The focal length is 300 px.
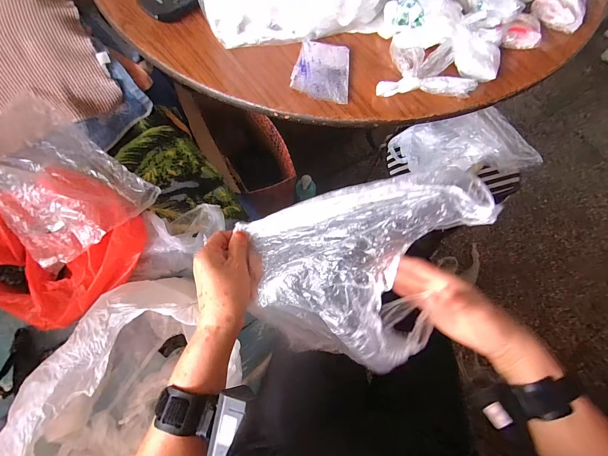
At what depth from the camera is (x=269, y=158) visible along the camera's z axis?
3.195 feet

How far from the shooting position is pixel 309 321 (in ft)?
1.164

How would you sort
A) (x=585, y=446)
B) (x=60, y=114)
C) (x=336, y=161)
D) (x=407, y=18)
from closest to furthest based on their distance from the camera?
(x=585, y=446) → (x=407, y=18) → (x=60, y=114) → (x=336, y=161)

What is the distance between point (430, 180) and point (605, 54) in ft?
6.092

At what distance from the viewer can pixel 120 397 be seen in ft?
1.691

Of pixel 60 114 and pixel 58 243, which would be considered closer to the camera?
pixel 58 243

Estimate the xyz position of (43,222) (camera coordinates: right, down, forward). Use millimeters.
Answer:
(-417, -9, 485)

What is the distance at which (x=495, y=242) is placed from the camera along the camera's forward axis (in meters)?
1.107

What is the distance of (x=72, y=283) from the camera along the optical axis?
51.4 centimetres

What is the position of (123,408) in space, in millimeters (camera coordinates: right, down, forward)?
(-303, 302, 507)

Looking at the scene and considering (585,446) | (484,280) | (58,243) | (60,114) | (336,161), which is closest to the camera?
(585,446)

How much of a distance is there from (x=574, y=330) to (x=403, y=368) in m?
0.912

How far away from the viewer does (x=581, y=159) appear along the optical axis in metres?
1.299

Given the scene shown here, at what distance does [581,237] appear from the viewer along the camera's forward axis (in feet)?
3.697

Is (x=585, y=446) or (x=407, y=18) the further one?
(x=407, y=18)

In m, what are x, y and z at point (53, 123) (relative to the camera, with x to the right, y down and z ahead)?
(-0.462, -0.194, 0.558)

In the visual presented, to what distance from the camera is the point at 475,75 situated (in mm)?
381

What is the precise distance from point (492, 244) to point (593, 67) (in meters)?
1.145

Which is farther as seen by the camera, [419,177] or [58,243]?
[58,243]

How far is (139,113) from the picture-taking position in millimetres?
660

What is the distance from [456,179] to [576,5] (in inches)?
14.24

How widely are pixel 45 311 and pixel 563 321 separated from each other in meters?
1.422

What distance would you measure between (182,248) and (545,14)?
64.6 cm
